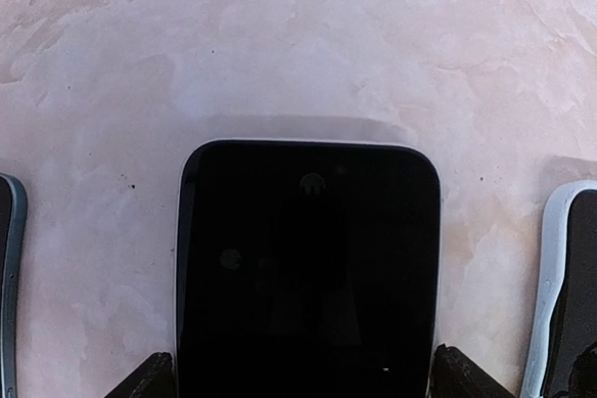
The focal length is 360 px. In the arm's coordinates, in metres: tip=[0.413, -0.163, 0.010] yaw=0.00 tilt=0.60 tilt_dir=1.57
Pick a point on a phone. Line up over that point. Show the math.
Phone: pixel (309, 274)
Where the gripper would land: (304, 371)
Error right in the picture ≈ 0.002 m
Error up in the picture ≈ 0.029 m
Picture right, in the arm's axes = (cos(yaw), sin(yaw)) = (cos(0.00), sin(0.00)) = (1.000, 0.000)
Picture up, in the arm's axes = (-sin(yaw), cos(yaw)) = (0.000, 1.000)
Move = error right · picture right + error up · picture up = 0.002 · (1.000, 0.000) + 0.029 · (0.000, 1.000) = (0.002, 0.029) m
Target = tip + move = (0.413, -0.163) + (0.002, 0.029) = (0.415, -0.134) m
Length of the move = √(0.002² + 0.029²) = 0.029 m
Lined up to begin with (within 0.02 m)? 0.029 ≥ 0.02, so no
